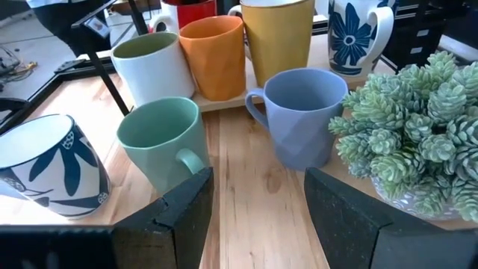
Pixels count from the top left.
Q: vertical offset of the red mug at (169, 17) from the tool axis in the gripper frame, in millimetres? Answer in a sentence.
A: Viewed through the wrist-mounted camera, the red mug at (169, 17) is displaced vertically from the gripper's boresight by 103 mm up.
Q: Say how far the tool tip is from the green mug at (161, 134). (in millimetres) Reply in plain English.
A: Distance from the fingertips to the green mug at (161, 134): 221 mm.
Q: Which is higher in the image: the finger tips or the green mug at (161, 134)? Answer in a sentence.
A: The green mug at (161, 134) is higher in the image.
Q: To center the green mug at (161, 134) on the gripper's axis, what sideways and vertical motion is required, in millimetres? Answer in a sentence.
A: To center the green mug at (161, 134) on the tool axis, the gripper moves 109 mm to the left and 44 mm down.
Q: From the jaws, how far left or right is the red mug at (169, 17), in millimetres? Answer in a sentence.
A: The left/right gap between the gripper fingers and the red mug at (169, 17) measures 123 mm to the left.
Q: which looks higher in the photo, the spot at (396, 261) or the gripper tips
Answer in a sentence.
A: The gripper tips are higher in the photo.
